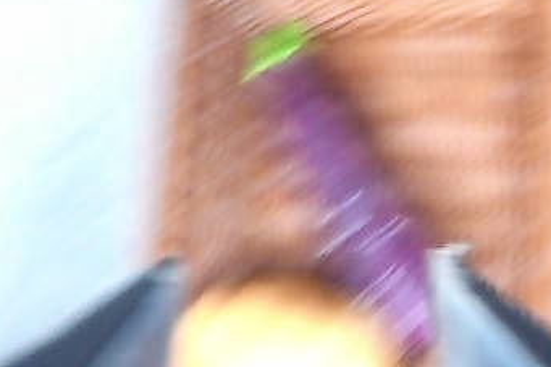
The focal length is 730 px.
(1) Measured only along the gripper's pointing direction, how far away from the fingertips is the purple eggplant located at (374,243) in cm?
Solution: Ignoring sideways offset, the purple eggplant is ahead of the fingertips along the approach axis by 13.8 cm.
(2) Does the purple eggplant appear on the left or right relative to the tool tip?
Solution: The lateral correction needed for the purple eggplant is to the right.
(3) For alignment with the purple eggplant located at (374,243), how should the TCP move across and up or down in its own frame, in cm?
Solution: The sideways and vertical offset from the gripper's axis to the purple eggplant located at (374,243) is 2.2 cm right and 7.3 cm down.
